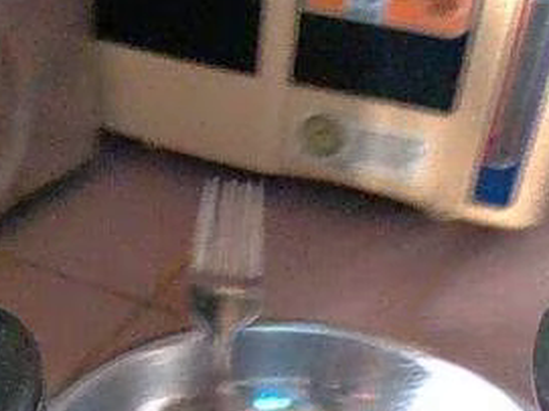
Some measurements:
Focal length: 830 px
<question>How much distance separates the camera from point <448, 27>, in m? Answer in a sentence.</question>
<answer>The depth at point <448, 27> is 0.338 m.</answer>
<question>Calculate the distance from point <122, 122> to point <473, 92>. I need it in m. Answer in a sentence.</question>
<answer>The direct distance between point <122, 122> and point <473, 92> works out to 0.166 m.</answer>
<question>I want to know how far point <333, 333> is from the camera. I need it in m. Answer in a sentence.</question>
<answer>Point <333, 333> has a depth from the camera of 0.260 m.</answer>
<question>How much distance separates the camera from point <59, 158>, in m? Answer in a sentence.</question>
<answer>The distance from the camera to point <59, 158> is 0.369 m.</answer>
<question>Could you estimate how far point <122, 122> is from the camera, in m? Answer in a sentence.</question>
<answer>From the viewpoint of this photo, point <122, 122> is 0.406 m away.</answer>
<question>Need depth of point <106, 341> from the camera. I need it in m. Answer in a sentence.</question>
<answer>Point <106, 341> is at a depth of 0.301 m.</answer>
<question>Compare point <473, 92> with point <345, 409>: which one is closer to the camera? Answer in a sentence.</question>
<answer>When point <473, 92> and point <345, 409> are compared by distance to the camera, the closer is point <345, 409>.</answer>
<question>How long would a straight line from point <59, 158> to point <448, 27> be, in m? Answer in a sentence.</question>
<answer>The straight-line distance between point <59, 158> and point <448, 27> is 0.174 m.</answer>
